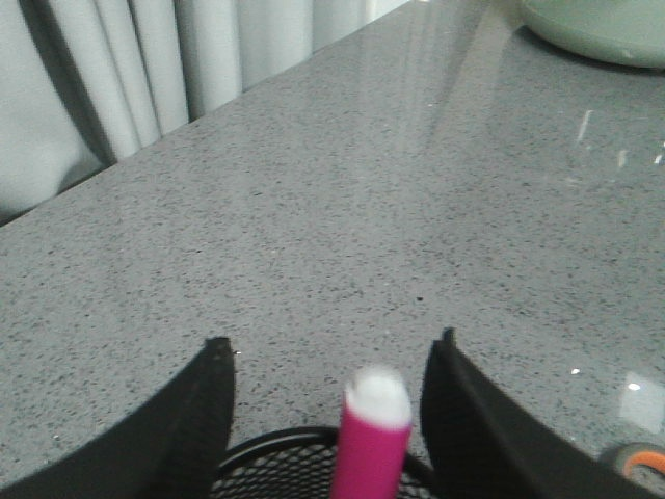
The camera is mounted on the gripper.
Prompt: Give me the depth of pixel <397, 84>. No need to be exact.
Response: 50 cm

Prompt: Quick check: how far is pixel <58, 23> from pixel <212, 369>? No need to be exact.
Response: 34 cm

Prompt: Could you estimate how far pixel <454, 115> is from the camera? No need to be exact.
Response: 46 cm

